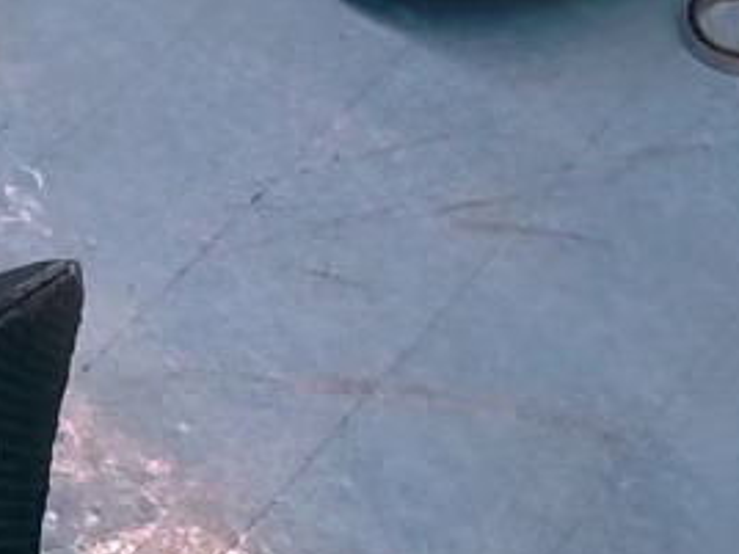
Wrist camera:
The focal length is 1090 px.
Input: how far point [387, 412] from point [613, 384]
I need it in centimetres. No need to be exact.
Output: around 4 cm
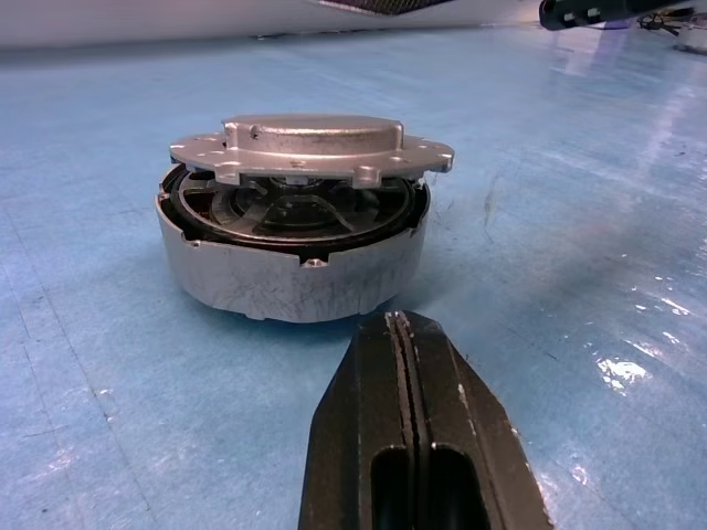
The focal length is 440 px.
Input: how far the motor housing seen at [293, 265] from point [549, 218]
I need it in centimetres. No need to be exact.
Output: around 17 cm
